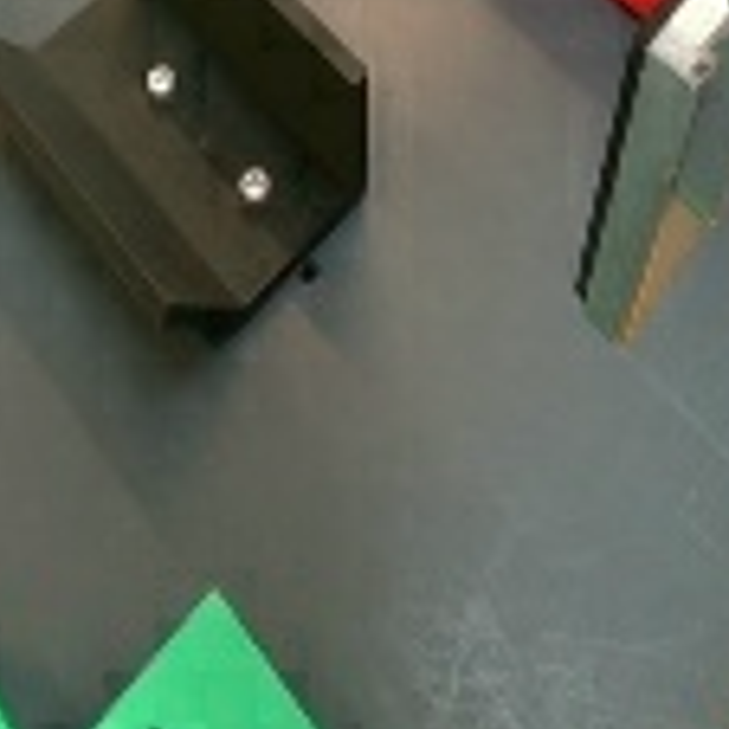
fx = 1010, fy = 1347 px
The dark fixture at (170,132) lies at roughly 354 mm from the camera.
Measured from the camera, the spot at (674,164) is 118 mm away.
A straight line from the spot at (422,648) to the dark fixture at (170,132) would be 161 mm long.
Going straight from the spot at (22,325) to the spot at (467,538) covers 154 mm.
Measured in 3D, the distance from the spot at (654,409) to the spot at (706,719) is 73 mm.
